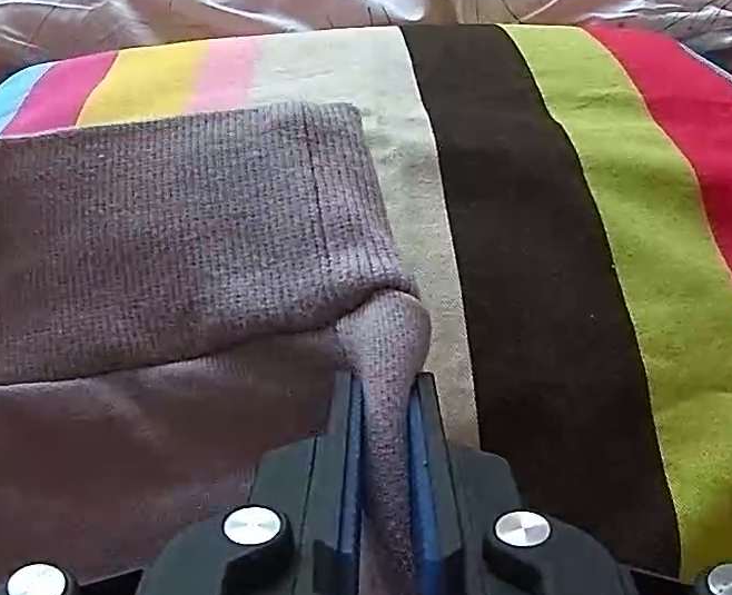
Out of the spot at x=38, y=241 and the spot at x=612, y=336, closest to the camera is the spot at x=38, y=241.
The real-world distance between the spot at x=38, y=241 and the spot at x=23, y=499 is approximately 0.056 metres.
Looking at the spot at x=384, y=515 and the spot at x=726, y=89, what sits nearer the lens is the spot at x=384, y=515.
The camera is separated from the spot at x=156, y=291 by 0.136 metres.
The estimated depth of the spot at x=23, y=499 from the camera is 0.125 metres.
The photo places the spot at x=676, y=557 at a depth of 0.140 metres.
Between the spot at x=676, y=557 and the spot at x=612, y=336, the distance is 0.060 metres.
